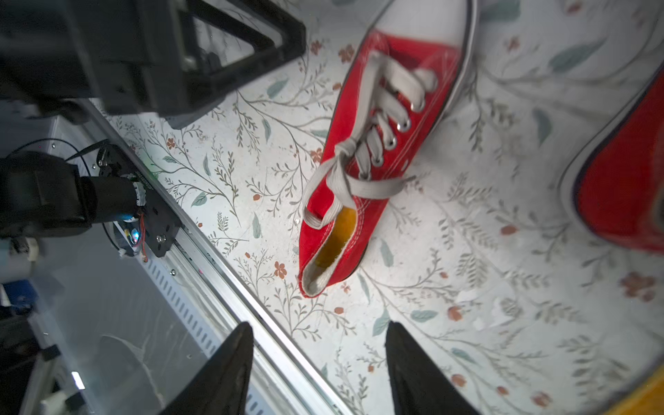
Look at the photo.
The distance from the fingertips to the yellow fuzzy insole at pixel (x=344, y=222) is 9.4 centimeters.
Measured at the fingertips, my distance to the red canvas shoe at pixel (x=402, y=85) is 14.3 centimeters.
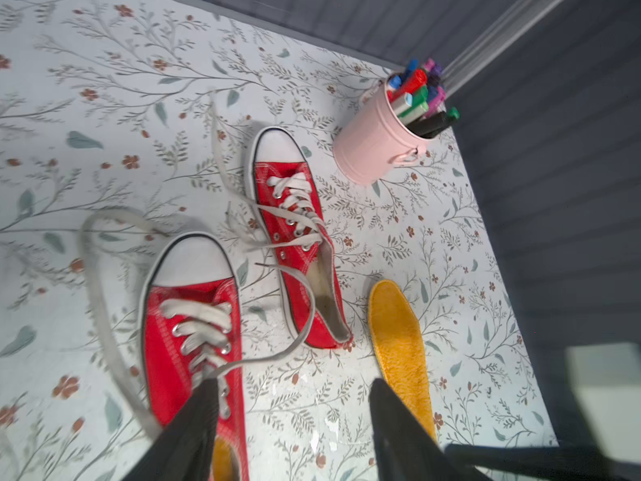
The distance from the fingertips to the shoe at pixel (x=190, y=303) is 15.4 centimeters.
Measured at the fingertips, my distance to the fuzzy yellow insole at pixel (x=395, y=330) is 30.1 centimeters.
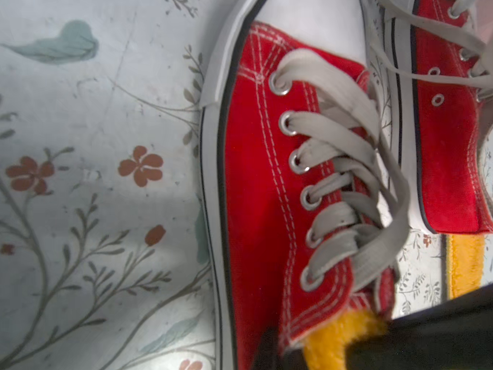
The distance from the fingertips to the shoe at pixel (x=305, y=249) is 3.4 centimeters.
